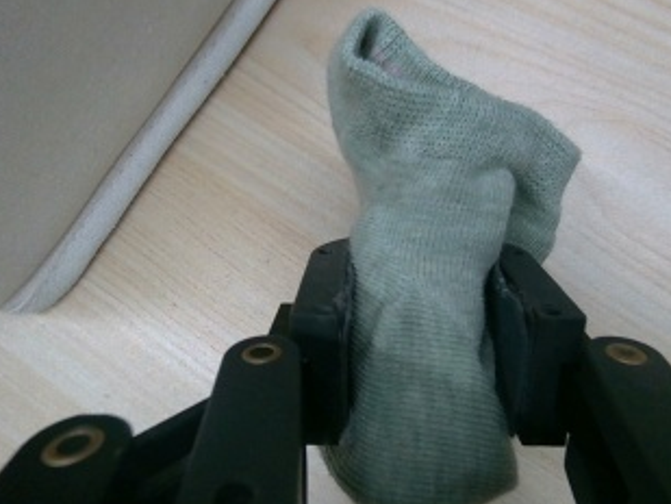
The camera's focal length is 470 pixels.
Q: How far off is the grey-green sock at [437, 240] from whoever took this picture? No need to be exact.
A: 8 cm.
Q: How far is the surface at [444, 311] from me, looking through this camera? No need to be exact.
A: 8 cm.
